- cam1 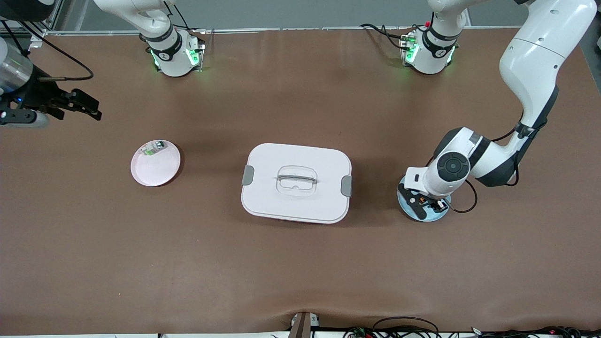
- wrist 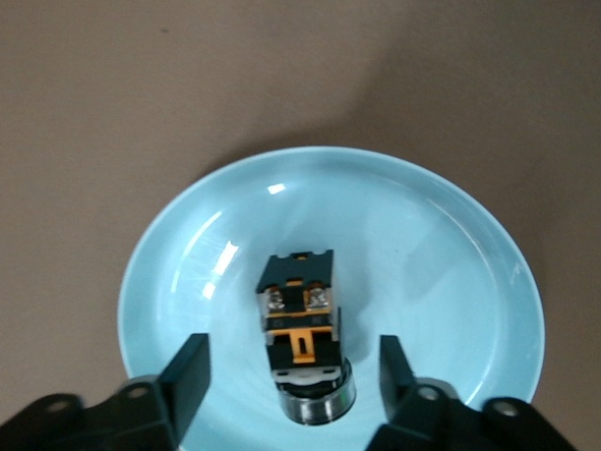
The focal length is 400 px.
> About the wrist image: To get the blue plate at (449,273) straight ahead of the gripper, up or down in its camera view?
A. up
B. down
A
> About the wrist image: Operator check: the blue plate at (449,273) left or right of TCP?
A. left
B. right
B
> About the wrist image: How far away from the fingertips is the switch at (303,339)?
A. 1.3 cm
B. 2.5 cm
B
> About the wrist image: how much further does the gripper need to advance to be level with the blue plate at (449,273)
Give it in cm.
0.8 cm
